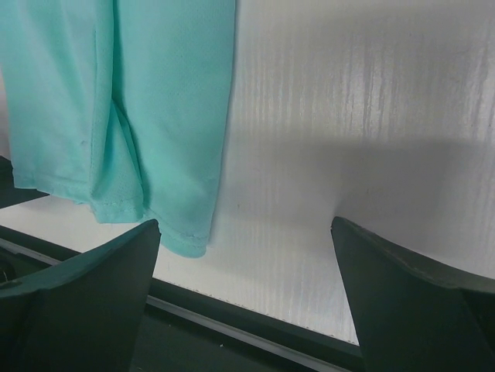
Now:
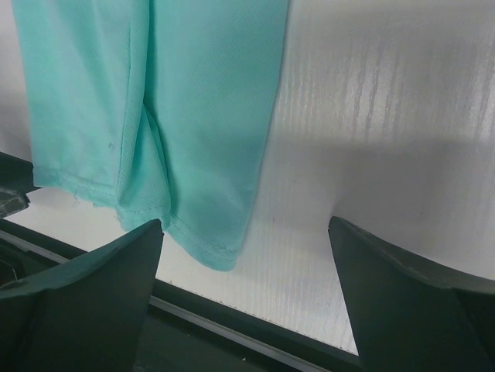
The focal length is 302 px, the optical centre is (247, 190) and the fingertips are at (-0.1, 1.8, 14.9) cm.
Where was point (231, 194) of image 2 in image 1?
[196, 183]
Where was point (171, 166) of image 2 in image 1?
[141, 160]
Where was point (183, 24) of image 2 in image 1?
[143, 25]
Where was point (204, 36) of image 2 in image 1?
[161, 35]
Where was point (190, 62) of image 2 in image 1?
[151, 60]
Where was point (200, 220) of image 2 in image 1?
[170, 210]
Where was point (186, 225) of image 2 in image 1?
[157, 215]
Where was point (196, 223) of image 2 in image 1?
[166, 213]
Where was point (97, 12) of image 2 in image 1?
[66, 17]
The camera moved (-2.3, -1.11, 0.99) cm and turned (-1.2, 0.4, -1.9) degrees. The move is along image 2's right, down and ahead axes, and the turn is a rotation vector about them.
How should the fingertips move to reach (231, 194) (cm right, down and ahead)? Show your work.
In image 1: (196, 183)
Lens distortion: small
Without the rotation = (196, 183) rotated by (1.2, -0.4, 1.9) degrees = (194, 175)
Parallax in x = 194 - 231 = -37 px
Pixels from centre = 194 - 247 = -53 px
Depth = (focal length · move right - pixels from centre · move ahead) / parallax = (302 · (-2.3) - (-53) · 0.99) / (-37) = (-694.6 - (-52.47)) / (-37) = -642.13 / (-37) = 17.4 cm
Right of the camera = (x - centre x) · depth / focal length = (231 - 247) · 17.4 / 302 = -0.9 cm
Down from the camera = (y - centre y) · depth / focal length = (194 - 190) · 17.4 / 302 = 0.2 cm
Offset = (right, down, depth) - fingertips = (-0.9, 0.2, 17.4) - (-0.1, 1.8, 14.9) = (-0.8, -1.6, 2.5) cm
Is that point where the fingertips would close? no
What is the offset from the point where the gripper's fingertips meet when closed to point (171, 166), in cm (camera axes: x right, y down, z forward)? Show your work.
In image 1: (141, 160)
Lens distortion: small
Without the rotation = (141, 160) rotated by (1.2, -0.4, 1.9) degrees = (140, 150)
Parallax in x = 140 - 171 = -31 px
Pixels from centre = 140 - 247 = -107 px
Depth = (focal length · move right - pixels from centre · move ahead) / parallax = (302 · (-2.3) - (-107) · 0.99) / (-31) = (-694.6 - (-105.93)) / (-31) = -588.67 / (-31) = 19.0 cm
Right of the camera = (x - centre x) · depth / focal length = (171 - 247) · 19.0 / 302 = -4.8 cm
Down from the camera = (y - centre y) · depth / focal length = (166 - 190) · 19.0 / 302 = -1.5 cm
Offset = (right, down, depth) - fingertips = (-4.8, -1.5, 19.0) - (-0.1, 1.8, 14.9) = (-4.7, -3.3, 4.1) cm
Is that point where the fingertips would close? no
